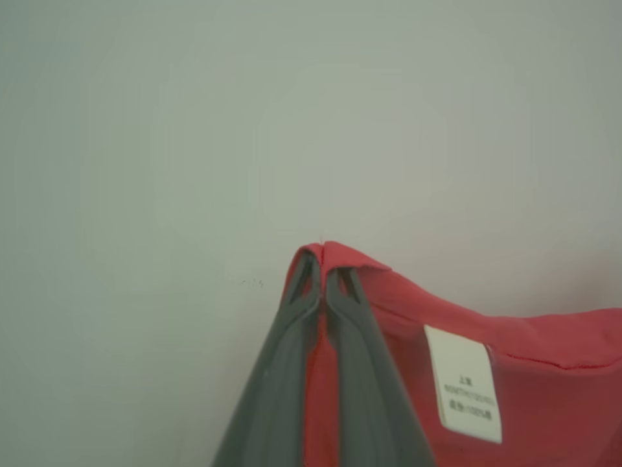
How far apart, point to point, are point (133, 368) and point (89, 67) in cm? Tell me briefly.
About 20.7 cm.
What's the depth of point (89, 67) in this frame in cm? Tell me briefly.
The depth is 21.9 cm.
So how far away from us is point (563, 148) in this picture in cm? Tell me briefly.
25.9 cm or so.
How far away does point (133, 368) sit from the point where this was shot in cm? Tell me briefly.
18.5 cm.
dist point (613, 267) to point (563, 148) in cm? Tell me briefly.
14.2 cm or so.
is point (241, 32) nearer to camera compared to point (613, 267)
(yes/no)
Yes
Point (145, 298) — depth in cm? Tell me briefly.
17.8 cm.
